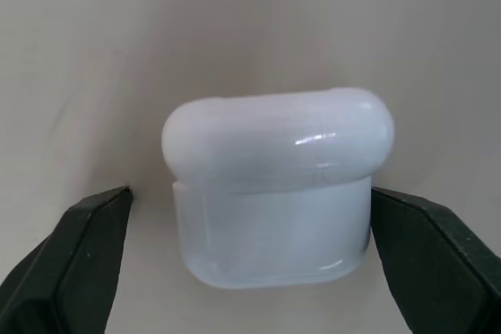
How far is the tiny glossy white earbud from me, looking through this camera?

74 millimetres

Quick one: is the tiny glossy white earbud under 70 millimetres wide? Reply YES or NO.

YES

